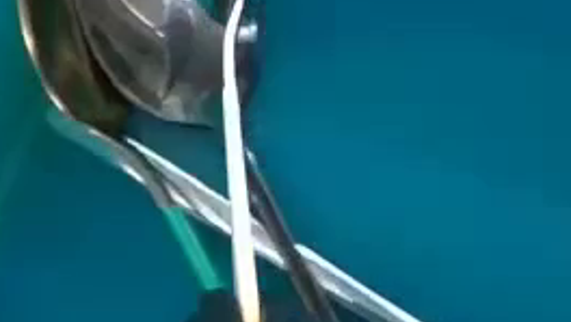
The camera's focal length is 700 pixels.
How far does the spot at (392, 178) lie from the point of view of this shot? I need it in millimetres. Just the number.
183
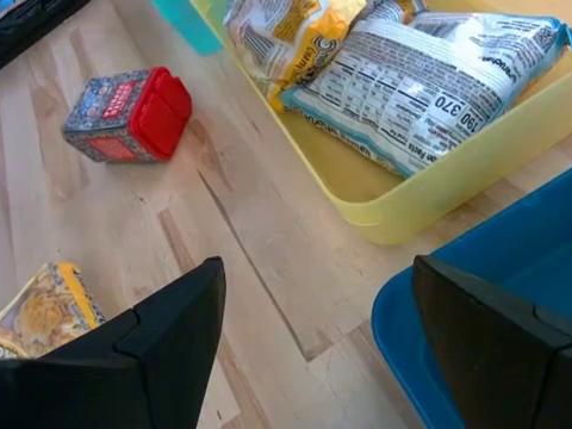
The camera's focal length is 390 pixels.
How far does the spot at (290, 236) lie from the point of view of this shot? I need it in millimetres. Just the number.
243
